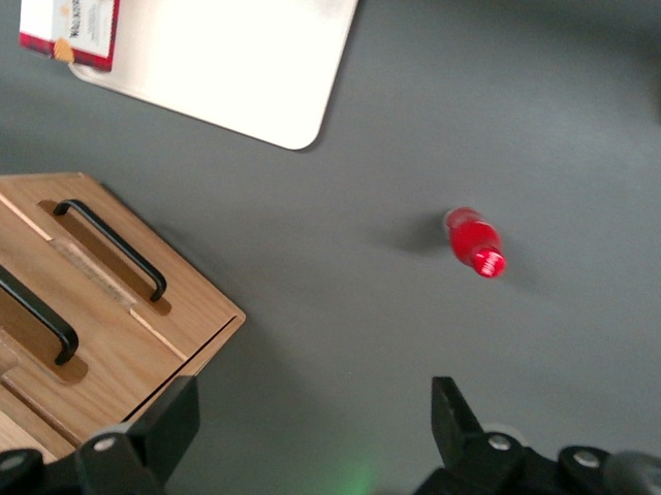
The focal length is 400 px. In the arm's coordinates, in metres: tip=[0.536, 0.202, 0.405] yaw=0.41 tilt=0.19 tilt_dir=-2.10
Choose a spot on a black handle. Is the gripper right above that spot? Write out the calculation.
Black handle: at (39, 309)
Where the gripper would land: (375, 214)
Gap right in the picture ≈ -0.279 m
Gap up in the picture ≈ -0.041 m
Picture right, in the arm's axes = (cos(yaw), sin(yaw)) = (cos(0.41), sin(0.41)) = (0.917, 0.399)
Picture up, in the arm's axes = (-sin(yaw), cos(yaw)) = (-0.399, 0.917)
Move = gap right × picture right + gap up × picture up = -0.279 × (0.917, 0.399) + (-0.041) × (-0.399, 0.917) = (-0.239, -0.149) m
Target = tip + move = (0.536, 0.202) + (-0.239, -0.149) = (0.297, 0.053) m
Length of the move = √((-0.239)² + (-0.149)²) = 0.282 m
Lined up (within 0.02 m)? 0.282 ≥ 0.02, so no
